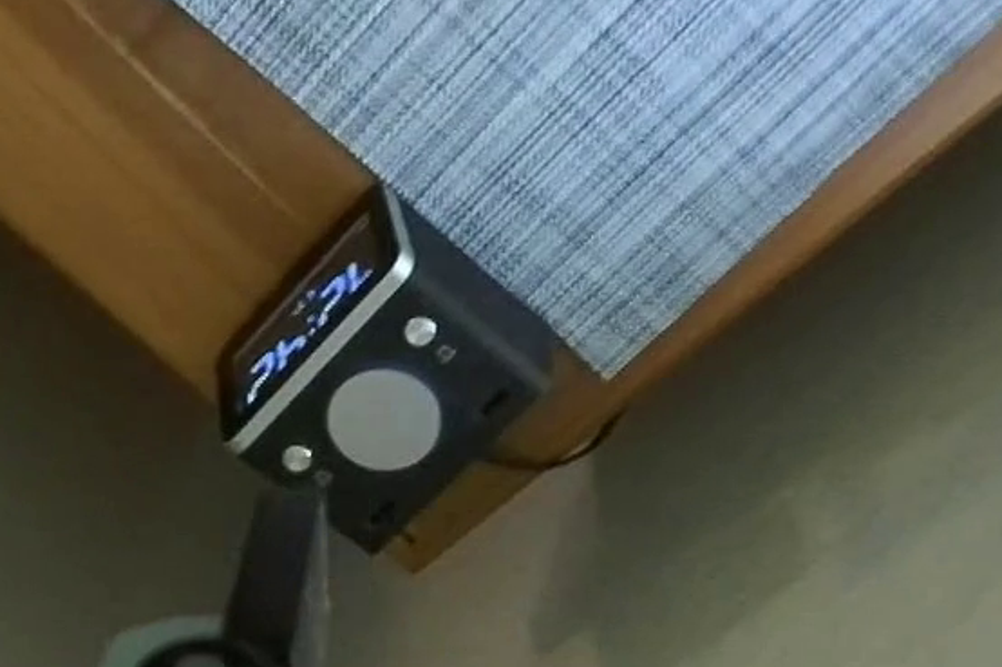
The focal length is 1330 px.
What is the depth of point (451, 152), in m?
0.484
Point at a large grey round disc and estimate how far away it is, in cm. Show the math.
Position in the image: (382, 420)
Edges: (326, 420), (442, 420)
Span in the image = 442 - 326 = 116 px
Actual span ~ 4.0 cm
Depth = focal length * actual span / span in the image = 1330 * 4.0 / 116 = 45.9 cm
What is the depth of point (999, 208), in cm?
55.6
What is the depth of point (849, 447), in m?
0.534
